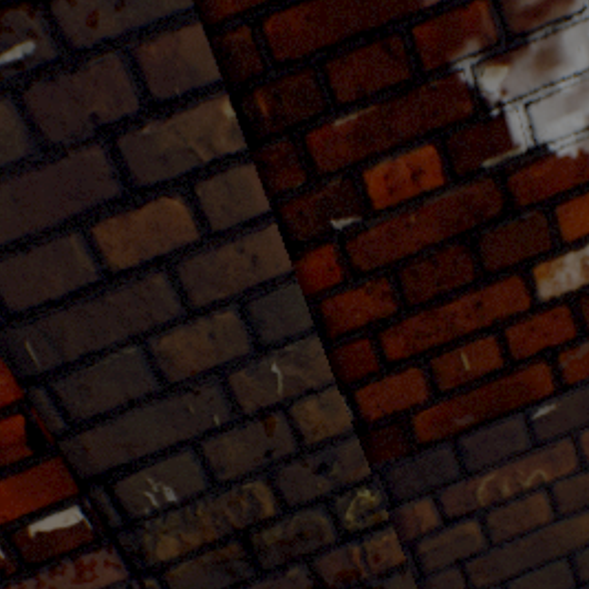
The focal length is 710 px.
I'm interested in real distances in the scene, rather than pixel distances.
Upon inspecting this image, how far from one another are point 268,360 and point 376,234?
0.33 metres

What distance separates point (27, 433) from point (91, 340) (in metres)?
0.25

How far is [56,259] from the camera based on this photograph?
3.47 feet

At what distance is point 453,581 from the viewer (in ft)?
4.66

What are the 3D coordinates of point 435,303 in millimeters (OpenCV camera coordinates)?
(267, 23, 1313)

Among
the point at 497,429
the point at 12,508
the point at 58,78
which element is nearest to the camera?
the point at 58,78

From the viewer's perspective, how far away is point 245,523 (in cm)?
116

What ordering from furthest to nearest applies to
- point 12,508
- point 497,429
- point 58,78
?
1. point 497,429
2. point 12,508
3. point 58,78

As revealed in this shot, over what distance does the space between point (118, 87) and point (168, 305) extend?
0.99 feet

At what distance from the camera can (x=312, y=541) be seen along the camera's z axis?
1.17 meters

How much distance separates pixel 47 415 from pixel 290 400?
0.37m

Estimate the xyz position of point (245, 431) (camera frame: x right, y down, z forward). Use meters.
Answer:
(-0.08, 0.23, 1.13)

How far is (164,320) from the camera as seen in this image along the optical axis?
1.09 meters

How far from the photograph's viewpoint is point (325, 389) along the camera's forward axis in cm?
113

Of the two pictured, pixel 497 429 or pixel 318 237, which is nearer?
pixel 318 237

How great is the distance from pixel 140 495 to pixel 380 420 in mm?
475

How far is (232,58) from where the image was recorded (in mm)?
1223

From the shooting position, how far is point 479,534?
140 centimetres

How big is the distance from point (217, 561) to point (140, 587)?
0.21 m

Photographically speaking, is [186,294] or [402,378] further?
[402,378]

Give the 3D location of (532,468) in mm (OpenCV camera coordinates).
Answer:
(494, 364, 1387)

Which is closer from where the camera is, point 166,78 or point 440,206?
point 166,78

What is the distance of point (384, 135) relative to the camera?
1.26 m
